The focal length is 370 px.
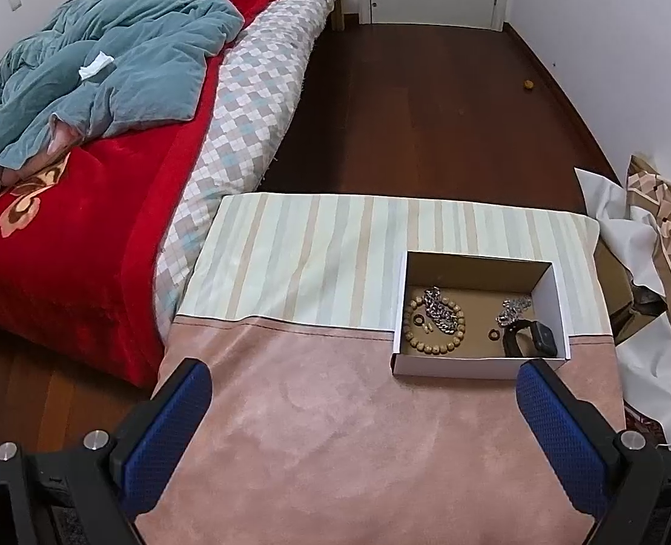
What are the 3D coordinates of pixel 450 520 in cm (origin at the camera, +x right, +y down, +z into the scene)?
(11.1, 25.4, 30.3)

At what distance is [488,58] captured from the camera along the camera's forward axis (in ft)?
5.393

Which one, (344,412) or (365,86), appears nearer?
(344,412)

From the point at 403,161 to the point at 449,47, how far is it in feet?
3.534

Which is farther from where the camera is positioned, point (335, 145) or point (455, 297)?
point (335, 145)

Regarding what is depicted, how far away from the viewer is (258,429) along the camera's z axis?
0.374 m

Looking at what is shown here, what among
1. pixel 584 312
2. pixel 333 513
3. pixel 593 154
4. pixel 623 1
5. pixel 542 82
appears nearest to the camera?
pixel 333 513

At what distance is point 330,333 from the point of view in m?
0.430

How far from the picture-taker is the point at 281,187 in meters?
1.193

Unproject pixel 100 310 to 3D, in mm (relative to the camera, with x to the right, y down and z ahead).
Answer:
(-354, 62, 477)

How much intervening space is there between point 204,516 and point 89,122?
2.448 ft

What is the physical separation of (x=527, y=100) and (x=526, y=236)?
1332 mm

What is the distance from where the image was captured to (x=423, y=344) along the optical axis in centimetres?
40.4

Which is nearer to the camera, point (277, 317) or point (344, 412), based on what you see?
point (344, 412)

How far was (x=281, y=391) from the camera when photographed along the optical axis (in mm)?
397

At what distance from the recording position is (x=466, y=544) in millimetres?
285

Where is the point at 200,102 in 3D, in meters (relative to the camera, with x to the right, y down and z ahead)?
(-0.274, -0.332, 0.646)

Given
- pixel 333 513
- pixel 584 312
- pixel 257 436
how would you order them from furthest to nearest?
pixel 584 312, pixel 257 436, pixel 333 513

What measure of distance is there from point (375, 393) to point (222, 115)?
0.568m

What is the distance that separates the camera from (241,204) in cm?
55.3

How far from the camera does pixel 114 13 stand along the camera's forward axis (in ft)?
2.393

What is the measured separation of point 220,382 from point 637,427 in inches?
33.80

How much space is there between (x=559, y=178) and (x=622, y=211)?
1.335 ft
